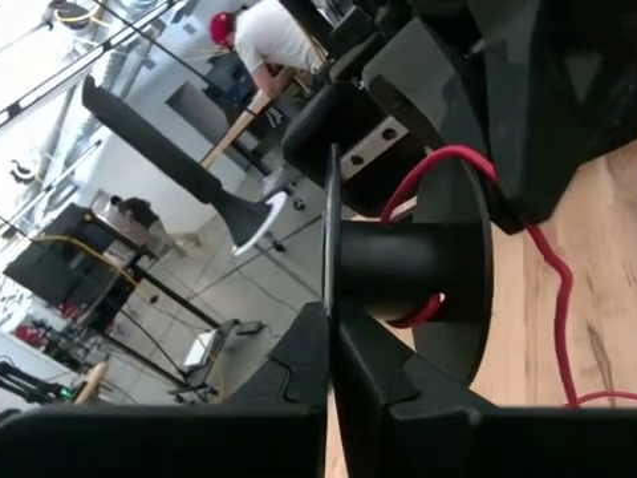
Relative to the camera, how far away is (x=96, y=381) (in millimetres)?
2052

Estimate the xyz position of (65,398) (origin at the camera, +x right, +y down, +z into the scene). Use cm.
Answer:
(-135.7, 85.7, 219.9)

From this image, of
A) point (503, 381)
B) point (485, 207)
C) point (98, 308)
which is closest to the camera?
point (485, 207)

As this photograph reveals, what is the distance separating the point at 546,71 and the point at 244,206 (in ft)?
6.548

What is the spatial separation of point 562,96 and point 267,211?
6.451 ft

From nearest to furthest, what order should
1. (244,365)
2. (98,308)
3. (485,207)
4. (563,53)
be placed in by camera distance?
(485,207) → (563,53) → (98,308) → (244,365)

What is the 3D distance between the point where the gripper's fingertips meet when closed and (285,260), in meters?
3.250

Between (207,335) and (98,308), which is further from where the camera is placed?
(207,335)

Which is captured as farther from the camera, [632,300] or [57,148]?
[57,148]

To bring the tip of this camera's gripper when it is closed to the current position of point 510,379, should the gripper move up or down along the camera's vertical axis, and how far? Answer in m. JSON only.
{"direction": "down", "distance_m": 0.114}

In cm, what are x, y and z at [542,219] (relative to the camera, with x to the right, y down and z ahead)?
(4.8, -0.4, 9.5)

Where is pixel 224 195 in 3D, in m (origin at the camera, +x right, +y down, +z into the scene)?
(-0.450, -0.205, 2.030)

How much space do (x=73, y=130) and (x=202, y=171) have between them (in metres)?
3.281

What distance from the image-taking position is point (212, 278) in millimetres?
4416

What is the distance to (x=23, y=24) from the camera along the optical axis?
3.399 metres

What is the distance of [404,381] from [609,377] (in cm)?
37.4

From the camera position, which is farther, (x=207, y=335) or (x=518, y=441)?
(x=207, y=335)

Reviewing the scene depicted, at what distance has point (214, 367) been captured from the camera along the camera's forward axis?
9.718ft

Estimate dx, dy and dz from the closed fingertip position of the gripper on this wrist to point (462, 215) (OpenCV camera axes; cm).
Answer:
(3.3, -2.6, 0.2)

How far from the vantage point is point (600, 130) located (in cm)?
11.6

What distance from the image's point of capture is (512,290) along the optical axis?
48.8 cm

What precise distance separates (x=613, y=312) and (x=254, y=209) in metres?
1.781

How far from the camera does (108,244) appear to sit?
255.1 centimetres

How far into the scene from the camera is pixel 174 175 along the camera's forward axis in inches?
77.16

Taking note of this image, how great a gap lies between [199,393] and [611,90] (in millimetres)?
3062

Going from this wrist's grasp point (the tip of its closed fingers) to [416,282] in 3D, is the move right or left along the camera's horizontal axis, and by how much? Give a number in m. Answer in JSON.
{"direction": "right", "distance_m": 0.023}

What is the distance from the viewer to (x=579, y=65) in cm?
12.4
